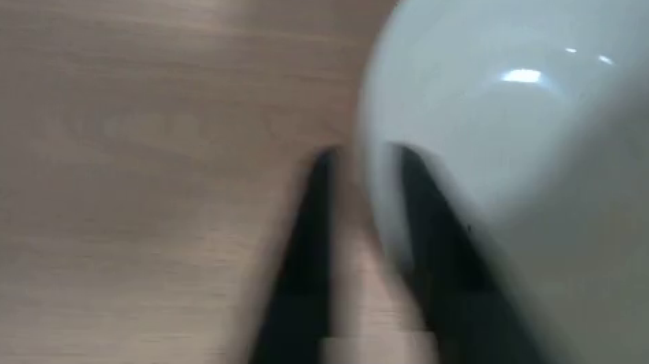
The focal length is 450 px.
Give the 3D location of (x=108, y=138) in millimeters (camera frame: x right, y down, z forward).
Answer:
(-70, -14, 146)

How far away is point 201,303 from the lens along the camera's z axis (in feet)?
0.491

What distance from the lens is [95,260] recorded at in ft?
0.483

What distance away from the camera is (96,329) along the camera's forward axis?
147 mm

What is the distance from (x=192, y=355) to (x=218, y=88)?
90mm

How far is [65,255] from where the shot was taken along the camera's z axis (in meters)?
0.147

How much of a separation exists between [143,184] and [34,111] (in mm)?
41

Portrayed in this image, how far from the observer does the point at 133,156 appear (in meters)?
0.147

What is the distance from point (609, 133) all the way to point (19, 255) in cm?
20.8

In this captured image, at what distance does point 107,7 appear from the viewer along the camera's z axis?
151 millimetres

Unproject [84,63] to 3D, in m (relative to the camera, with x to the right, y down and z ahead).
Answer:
(-0.079, -0.039, 0.147)

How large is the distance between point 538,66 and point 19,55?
0.173m

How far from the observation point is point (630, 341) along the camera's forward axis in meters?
0.148

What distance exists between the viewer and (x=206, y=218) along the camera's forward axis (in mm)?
149

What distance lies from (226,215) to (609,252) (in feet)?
0.455

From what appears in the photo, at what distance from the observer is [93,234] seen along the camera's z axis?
0.485 ft

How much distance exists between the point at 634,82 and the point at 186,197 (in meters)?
0.158

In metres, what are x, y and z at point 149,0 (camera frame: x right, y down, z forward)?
(-0.060, -0.062, 0.154)
